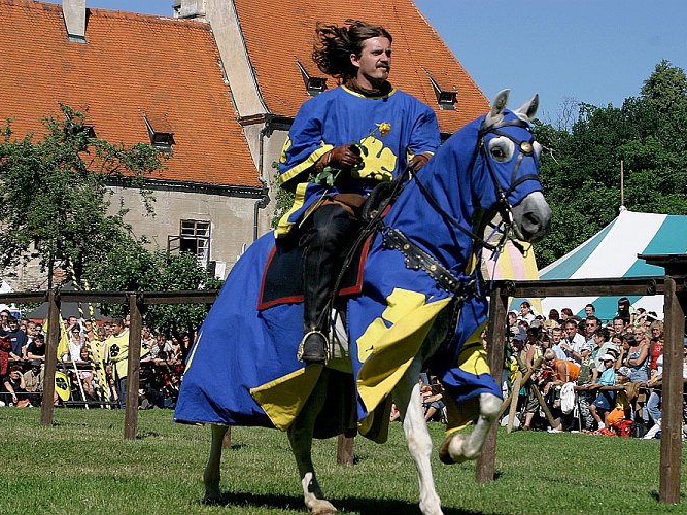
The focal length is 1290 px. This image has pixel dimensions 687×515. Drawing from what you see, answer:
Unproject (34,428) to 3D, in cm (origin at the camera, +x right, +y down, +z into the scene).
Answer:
(-355, 197, 1492)

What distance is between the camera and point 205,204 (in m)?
51.4

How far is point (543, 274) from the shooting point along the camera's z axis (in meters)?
31.7

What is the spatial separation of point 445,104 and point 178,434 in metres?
43.1

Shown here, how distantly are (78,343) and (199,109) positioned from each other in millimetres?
29342

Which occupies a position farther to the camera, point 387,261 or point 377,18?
point 377,18

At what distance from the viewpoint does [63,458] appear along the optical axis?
10917 millimetres

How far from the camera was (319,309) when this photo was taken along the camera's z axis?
7432mm

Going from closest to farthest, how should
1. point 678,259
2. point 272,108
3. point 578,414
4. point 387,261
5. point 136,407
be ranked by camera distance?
1. point 387,261
2. point 136,407
3. point 578,414
4. point 678,259
5. point 272,108

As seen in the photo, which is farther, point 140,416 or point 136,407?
point 140,416

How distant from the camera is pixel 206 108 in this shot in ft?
173

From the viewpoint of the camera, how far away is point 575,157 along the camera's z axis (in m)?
77.3

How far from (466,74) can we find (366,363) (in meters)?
53.7

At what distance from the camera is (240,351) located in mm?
8179

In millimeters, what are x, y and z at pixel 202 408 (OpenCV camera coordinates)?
(-918, 982, 8432)

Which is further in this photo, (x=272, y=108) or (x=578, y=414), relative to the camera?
(x=272, y=108)

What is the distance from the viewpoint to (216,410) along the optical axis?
27.4 ft

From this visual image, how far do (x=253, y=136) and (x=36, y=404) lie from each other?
99.5ft

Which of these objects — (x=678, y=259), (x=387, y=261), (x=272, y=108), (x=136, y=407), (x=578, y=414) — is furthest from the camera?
(x=272, y=108)

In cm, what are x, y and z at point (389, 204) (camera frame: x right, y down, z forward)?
(27, -31, 747)

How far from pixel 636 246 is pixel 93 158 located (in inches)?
796

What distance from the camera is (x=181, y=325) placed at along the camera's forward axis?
26.3 meters

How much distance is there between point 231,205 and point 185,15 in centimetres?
1021
